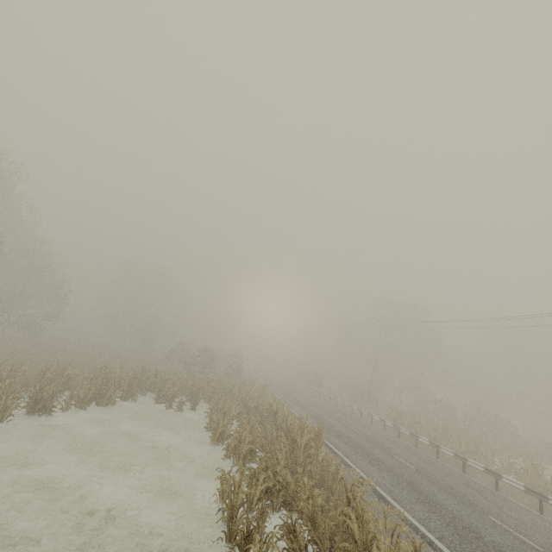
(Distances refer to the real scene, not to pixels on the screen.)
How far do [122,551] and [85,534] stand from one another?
3.90ft

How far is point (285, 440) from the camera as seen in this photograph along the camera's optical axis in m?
12.3

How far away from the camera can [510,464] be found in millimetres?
17328

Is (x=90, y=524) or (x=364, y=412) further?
(x=364, y=412)

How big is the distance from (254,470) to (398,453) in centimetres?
1137

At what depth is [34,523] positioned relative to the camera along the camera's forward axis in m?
7.27

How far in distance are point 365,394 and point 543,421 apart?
2241 centimetres

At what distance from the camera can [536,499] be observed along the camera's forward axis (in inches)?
541

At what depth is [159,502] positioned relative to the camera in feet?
30.2

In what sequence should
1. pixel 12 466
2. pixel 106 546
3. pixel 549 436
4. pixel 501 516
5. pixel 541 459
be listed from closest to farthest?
pixel 106 546 → pixel 12 466 → pixel 501 516 → pixel 541 459 → pixel 549 436

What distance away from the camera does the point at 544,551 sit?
8625 mm

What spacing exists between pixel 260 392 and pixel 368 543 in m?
19.8

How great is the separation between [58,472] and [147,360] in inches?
1225

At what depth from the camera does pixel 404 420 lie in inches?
909

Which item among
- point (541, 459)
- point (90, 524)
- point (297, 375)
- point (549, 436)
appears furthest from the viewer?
point (297, 375)

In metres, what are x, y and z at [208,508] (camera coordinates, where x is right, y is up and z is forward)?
(-2.30, -7.90, 9.38)

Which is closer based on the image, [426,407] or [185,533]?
[185,533]

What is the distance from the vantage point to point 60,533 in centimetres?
712

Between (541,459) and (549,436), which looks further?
(549,436)

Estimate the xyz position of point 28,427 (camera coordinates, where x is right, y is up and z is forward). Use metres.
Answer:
(-11.30, -6.92, 12.62)
